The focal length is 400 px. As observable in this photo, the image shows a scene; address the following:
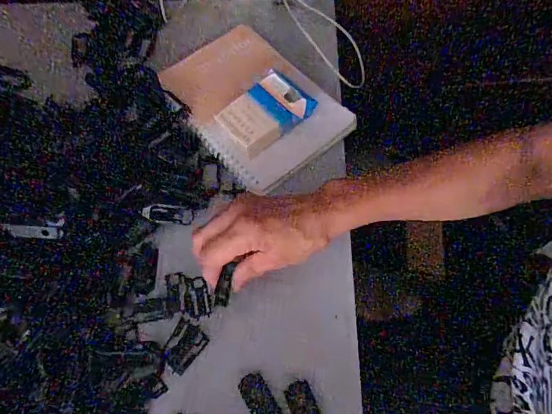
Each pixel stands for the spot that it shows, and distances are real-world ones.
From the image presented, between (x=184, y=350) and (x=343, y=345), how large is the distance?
5.54 inches

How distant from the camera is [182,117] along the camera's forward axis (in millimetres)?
455

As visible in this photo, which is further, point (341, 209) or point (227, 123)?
point (227, 123)

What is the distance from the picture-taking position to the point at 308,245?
328 mm

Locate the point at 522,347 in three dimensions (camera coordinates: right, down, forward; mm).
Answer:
(198, 113, 313)

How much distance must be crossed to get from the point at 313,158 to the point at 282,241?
14.0 centimetres

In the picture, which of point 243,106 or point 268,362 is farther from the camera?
point 243,106

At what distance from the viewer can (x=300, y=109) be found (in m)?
0.433

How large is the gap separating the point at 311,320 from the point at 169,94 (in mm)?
295

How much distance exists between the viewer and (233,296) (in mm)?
374

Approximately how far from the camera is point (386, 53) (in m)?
0.557

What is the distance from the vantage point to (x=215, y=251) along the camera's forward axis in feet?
1.069

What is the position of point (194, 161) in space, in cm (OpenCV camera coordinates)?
(-8.7, -4.9, 43.8)

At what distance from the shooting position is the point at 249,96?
428 mm

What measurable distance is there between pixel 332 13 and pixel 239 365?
0.481 meters

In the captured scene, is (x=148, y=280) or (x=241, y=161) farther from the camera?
(x=241, y=161)

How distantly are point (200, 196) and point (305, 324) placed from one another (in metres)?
0.168

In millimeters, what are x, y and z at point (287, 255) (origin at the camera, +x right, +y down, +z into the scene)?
(9, 41, 333)

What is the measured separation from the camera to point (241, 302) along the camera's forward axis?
373 mm

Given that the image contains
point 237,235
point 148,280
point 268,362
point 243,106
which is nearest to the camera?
point 237,235

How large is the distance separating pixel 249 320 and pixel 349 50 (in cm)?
38.8

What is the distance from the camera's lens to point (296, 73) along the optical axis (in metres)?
0.487

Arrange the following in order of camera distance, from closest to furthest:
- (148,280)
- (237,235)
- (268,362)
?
1. (237,235)
2. (268,362)
3. (148,280)
